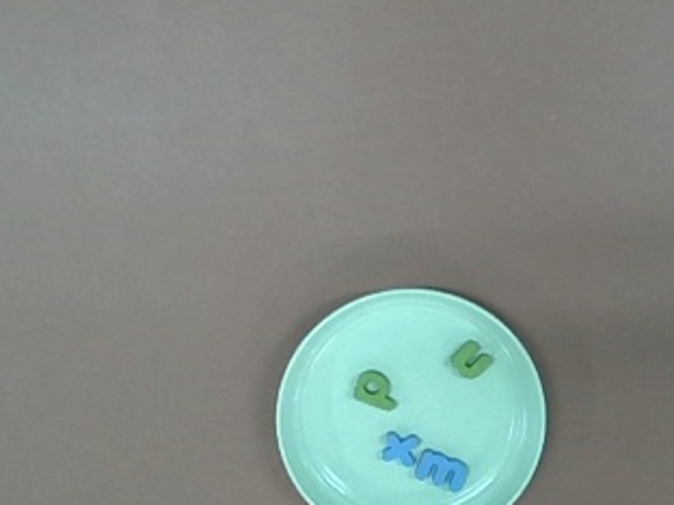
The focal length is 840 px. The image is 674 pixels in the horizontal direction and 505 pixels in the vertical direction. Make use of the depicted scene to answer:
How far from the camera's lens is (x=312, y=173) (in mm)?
628

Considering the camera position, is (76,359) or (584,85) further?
(76,359)

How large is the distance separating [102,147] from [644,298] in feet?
1.389

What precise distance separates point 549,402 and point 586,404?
2.8cm

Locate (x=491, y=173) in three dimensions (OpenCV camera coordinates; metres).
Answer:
(0.116, -0.059, 0.618)

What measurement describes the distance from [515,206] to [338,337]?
166 mm

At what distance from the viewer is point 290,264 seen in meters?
0.638

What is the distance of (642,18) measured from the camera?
0.595m

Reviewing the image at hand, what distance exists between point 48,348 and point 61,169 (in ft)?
0.453

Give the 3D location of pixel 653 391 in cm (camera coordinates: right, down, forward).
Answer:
(24.4, 10.7, 62.8)

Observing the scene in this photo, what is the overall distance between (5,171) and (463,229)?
0.346 meters

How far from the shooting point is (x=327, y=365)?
2.100ft

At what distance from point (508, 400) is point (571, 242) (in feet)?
0.423

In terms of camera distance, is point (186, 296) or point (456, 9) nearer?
point (456, 9)

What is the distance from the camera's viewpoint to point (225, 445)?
0.660 metres

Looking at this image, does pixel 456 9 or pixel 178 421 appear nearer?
pixel 456 9

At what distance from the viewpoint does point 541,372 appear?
633 millimetres

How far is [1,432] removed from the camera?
672 millimetres

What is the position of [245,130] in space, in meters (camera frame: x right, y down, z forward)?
(-0.067, -0.091, 0.628)

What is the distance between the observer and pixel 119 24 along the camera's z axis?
2.050 ft

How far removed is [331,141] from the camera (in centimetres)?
62.4
